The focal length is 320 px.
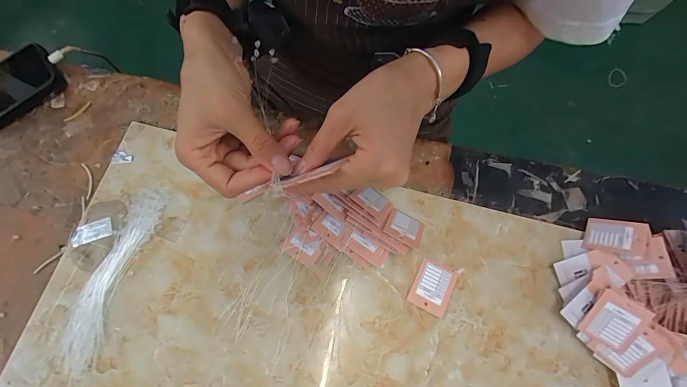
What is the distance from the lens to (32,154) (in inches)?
14.48

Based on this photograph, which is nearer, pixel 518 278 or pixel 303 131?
pixel 518 278

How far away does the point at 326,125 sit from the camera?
233 millimetres

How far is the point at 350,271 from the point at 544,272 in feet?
0.695

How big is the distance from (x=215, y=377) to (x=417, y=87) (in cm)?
31.2

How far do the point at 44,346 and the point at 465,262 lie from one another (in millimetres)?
422

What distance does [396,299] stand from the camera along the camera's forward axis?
0.332 m

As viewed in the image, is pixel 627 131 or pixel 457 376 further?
pixel 627 131

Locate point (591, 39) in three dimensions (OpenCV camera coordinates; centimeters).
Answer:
(21.2, -13.1, 27.4)

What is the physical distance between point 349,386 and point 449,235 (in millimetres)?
184

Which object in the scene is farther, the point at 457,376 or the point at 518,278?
the point at 518,278

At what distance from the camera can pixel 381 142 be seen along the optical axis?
8.27 inches

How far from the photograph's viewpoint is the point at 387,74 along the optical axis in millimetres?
227

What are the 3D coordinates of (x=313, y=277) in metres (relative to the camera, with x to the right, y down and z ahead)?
(-0.031, 0.087, 0.333)

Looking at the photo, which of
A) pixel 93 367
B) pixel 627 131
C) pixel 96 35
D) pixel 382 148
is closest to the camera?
pixel 382 148

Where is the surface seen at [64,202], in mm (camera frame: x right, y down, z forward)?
(-307, 10, 353)

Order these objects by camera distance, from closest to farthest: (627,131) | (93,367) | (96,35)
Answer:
(93,367), (96,35), (627,131)

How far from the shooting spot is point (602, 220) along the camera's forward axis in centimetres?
35.7

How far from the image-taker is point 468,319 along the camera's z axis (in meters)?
0.329

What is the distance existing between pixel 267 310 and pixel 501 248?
0.850ft

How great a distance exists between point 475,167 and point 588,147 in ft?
3.922

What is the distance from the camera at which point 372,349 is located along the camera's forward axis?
0.316 meters

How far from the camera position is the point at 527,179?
0.396 metres
